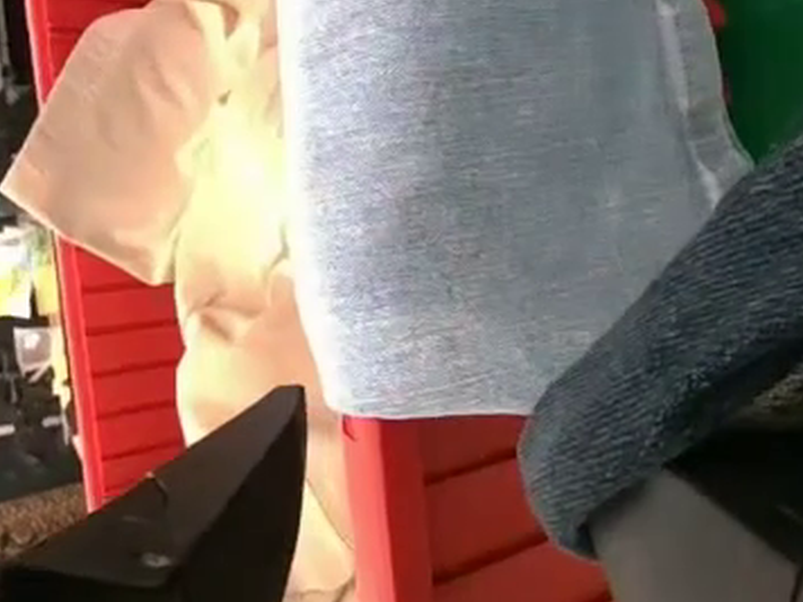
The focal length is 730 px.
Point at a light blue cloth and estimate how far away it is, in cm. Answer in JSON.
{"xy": [515, 154], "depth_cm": 17.8}
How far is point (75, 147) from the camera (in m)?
0.475
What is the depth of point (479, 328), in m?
0.173
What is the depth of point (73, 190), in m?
0.482
